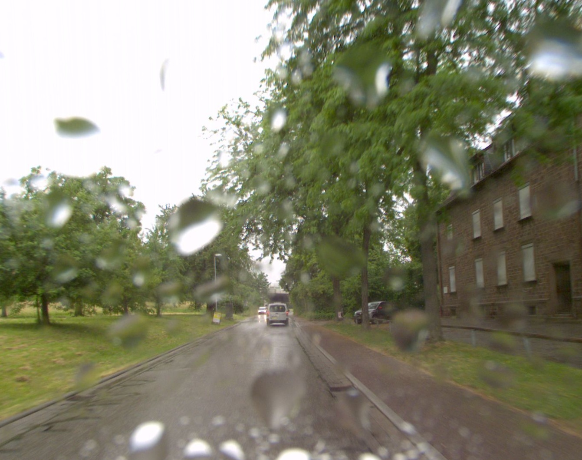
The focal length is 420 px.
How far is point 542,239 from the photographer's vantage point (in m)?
21.5

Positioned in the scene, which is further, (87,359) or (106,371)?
(87,359)

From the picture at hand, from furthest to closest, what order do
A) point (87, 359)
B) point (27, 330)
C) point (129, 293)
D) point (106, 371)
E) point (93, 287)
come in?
point (129, 293), point (93, 287), point (27, 330), point (87, 359), point (106, 371)

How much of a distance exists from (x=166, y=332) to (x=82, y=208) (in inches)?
321

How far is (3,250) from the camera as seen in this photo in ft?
44.3

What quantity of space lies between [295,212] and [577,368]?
12716 millimetres

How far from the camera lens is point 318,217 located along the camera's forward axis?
58.6 ft

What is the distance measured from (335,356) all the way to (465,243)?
2178cm

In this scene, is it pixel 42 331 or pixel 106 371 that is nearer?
pixel 106 371

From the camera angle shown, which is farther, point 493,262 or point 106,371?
point 493,262

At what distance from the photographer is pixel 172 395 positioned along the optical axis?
6.78 meters

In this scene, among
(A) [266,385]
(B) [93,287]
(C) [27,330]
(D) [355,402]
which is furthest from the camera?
(B) [93,287]

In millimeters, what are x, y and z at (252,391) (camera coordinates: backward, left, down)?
(-7006, 700, 2784)

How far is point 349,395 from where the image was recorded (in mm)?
6729

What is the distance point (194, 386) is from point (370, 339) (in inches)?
345

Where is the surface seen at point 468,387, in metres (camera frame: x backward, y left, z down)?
(-6.67, -2.86, 2.52)

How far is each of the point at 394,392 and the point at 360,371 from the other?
225 centimetres

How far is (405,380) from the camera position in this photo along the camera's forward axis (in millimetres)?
7572

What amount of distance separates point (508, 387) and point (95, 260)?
13638mm

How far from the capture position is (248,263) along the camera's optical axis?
1815 inches

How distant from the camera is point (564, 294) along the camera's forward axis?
20.0 meters

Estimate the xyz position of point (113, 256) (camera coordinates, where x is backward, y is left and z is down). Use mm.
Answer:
(-15028, 6473, 968)

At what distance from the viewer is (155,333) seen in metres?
19.5
